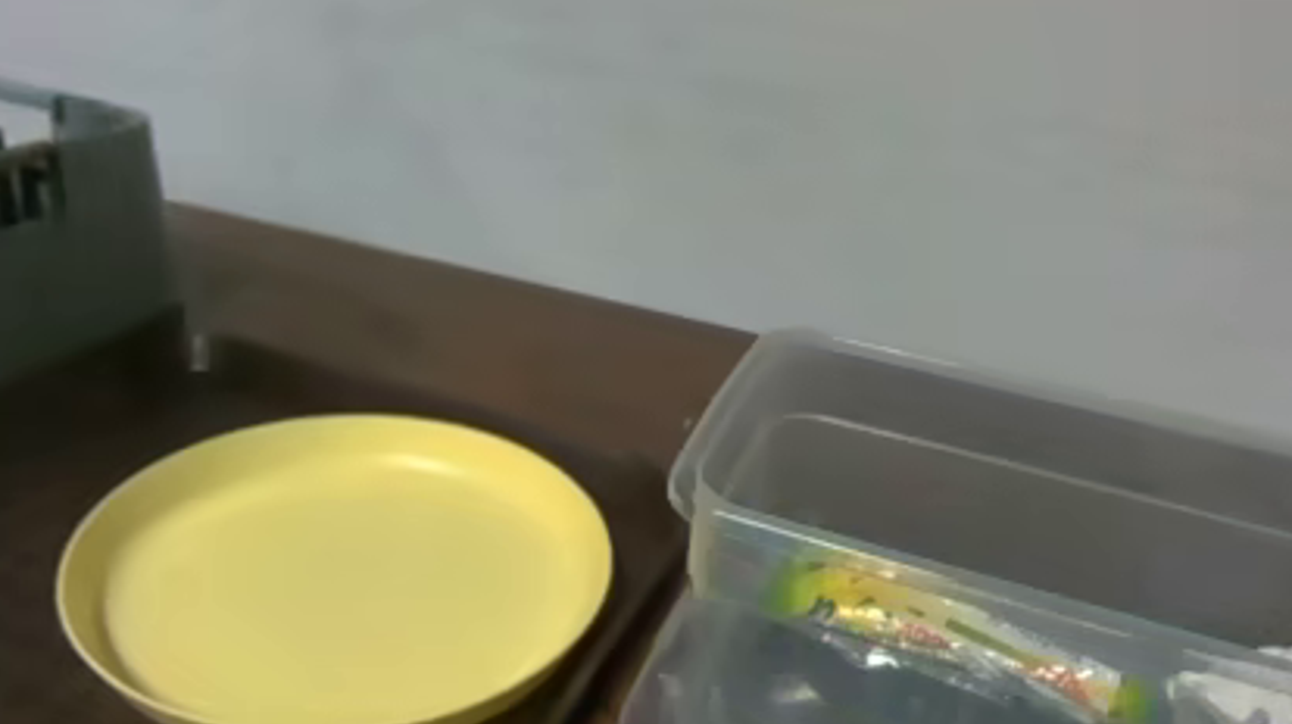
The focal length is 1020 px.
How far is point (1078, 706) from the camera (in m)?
0.337
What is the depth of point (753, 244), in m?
0.612
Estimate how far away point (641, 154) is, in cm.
60.5
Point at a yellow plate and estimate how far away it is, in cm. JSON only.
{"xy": [338, 575], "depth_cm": 37.5}
